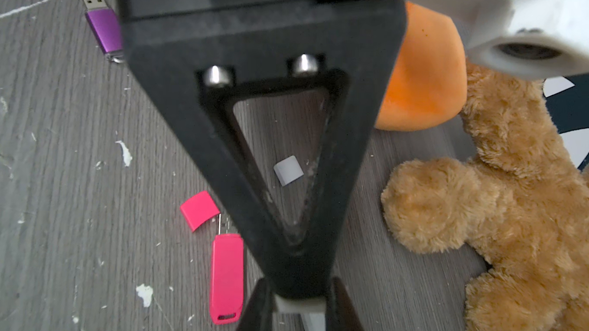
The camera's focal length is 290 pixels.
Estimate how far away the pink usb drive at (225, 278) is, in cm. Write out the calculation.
Physical span ≈ 1.8 cm
Edges: (211, 278), (243, 280)
Span in pixels = √((243 - 211)² + (280 - 278)²) = 32 px
Depth = focal length · physical span / span in pixels = 290 · 1.8 / 32 = 16.3 cm
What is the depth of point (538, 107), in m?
0.231
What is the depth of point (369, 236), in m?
0.235
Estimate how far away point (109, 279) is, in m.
0.152
